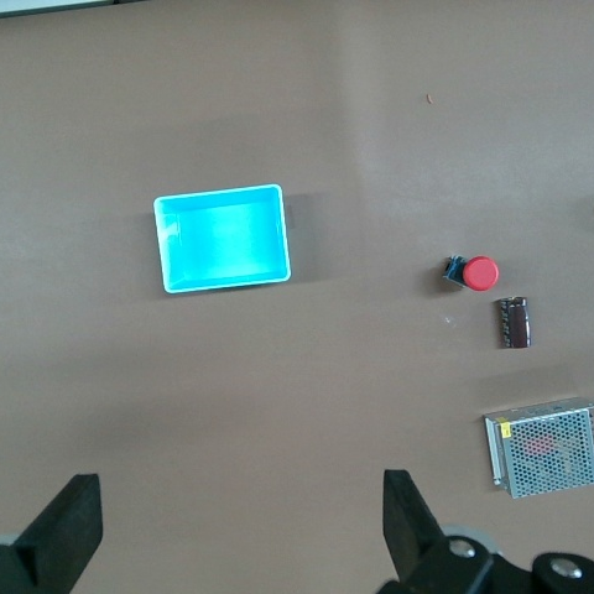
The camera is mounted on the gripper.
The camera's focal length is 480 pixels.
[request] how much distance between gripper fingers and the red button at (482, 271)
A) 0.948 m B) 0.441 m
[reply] B
